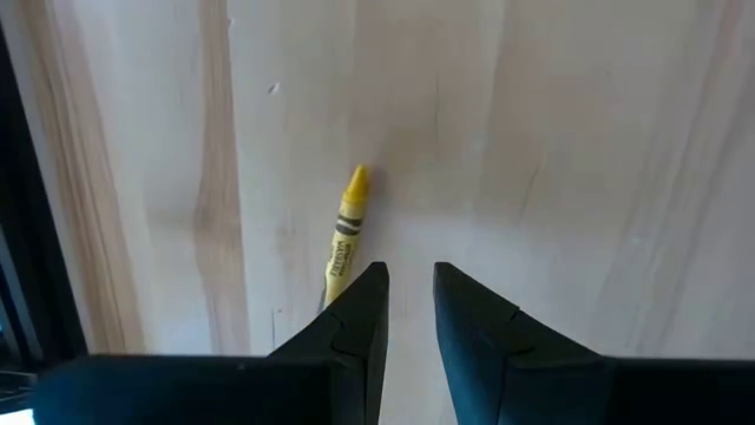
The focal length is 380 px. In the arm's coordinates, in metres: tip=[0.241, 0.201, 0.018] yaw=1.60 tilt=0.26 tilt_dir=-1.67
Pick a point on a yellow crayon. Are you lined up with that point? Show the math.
Yellow crayon: at (355, 194)
Spot straight below the gripper: (429, 245)
Offset right in the image ≈ -0.025 m
Offset up in the image ≈ 0.019 m
Image right, in the arm's axes = (cos(yaw), sin(yaw)) = (cos(1.60), sin(1.60)) = (-0.029, 1.000)
Image up, in the arm's axes = (-sin(yaw), cos(yaw)) = (-1.000, -0.029)
Move = offset right × image right + offset up × image up = -0.025 × (-0.029, 1.000) + 0.019 × (-1.000, -0.029) = (-0.018, -0.026) m
Target = tip + move = (0.241, 0.201) + (-0.018, -0.026) = (0.223, 0.175) m
Distance to move = √((-0.018)² + (-0.026)²) = 0.032 m
Lined up (within 0.02 m)? 0.032 ≥ 0.02, so no
